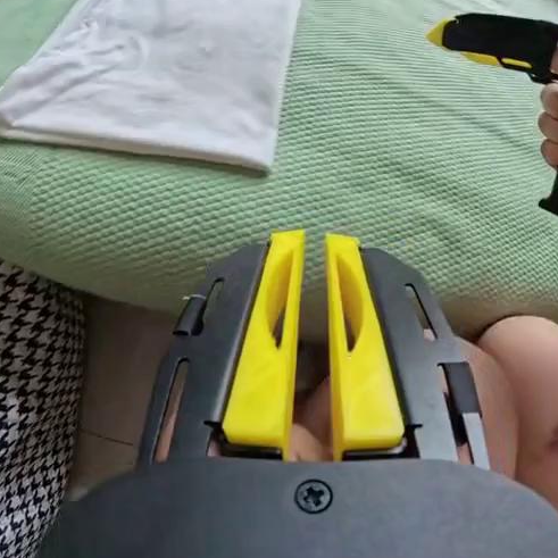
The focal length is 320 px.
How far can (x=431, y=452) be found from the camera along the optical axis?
58 mm

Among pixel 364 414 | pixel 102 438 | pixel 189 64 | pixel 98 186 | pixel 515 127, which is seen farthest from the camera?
pixel 102 438

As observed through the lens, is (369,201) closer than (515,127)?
Yes

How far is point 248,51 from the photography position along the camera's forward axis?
259 millimetres

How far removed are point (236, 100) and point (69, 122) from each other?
0.148 m

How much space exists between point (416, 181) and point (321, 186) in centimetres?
9.1

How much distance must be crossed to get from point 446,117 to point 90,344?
0.686m

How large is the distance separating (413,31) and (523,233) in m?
0.285

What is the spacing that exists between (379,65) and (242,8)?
0.166m

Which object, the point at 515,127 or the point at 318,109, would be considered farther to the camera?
the point at 515,127

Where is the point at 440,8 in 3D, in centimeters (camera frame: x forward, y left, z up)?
(34.0, -24.1, 42.0)

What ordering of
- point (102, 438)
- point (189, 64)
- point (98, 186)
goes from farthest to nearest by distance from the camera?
1. point (102, 438)
2. point (189, 64)
3. point (98, 186)

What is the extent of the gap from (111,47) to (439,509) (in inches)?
15.33

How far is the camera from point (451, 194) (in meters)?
0.259

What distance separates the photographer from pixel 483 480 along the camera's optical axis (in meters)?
0.046

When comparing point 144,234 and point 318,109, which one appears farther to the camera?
point 318,109

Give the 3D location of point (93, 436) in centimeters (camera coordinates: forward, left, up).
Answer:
(54.2, 37.4, -31.6)

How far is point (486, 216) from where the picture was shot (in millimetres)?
260

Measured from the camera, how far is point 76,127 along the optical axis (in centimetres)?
22.2

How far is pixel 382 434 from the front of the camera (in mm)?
63

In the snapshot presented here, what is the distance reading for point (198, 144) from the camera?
23.6 cm

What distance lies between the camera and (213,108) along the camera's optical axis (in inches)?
9.65

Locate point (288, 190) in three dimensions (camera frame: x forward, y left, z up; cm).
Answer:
(23.7, -0.6, 6.7)
